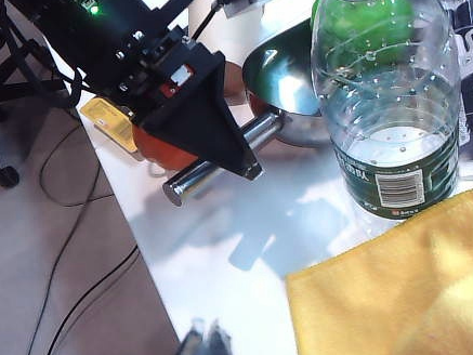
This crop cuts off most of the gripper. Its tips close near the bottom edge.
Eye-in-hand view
(1) What is the remaining forward travel for the fingers to reach the orange cloth at x=456, y=312? I need it in m. No need to be exact. Leave out the unit.
Solution: 0.09
(2) Gripper needs to go left or right to reach the orange cloth at x=456, y=312?
Solution: right
